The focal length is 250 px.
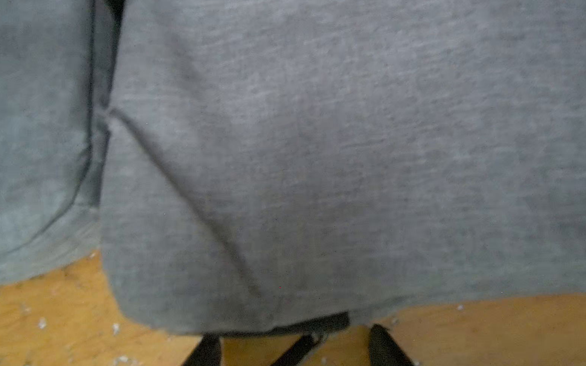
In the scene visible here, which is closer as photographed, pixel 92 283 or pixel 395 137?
pixel 395 137

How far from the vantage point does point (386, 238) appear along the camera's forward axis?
0.078 m

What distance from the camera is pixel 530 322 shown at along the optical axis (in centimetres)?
9.8

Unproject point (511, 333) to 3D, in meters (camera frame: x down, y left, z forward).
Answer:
(0.054, -0.083, 0.097)

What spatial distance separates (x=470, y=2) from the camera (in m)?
0.094

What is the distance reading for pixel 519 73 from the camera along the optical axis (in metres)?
0.087

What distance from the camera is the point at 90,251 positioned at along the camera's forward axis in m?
0.108

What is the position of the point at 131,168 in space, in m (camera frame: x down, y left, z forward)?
(-0.004, 0.052, 0.080)

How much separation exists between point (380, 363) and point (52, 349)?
0.434 ft

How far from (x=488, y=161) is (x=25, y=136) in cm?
14.7

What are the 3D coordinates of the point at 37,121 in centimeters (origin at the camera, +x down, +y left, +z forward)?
(-1.9, 8.4, 8.1)

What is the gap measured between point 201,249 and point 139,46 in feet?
0.241

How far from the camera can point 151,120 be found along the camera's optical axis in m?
0.086

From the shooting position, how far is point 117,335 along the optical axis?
100 mm

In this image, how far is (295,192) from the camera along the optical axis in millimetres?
84

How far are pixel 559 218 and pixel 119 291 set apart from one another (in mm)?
130

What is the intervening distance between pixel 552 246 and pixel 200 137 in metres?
0.111

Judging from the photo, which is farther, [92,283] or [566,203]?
[92,283]

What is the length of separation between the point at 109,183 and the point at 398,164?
9.3 cm

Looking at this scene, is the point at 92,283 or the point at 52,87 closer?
the point at 52,87

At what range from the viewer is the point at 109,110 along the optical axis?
87 millimetres
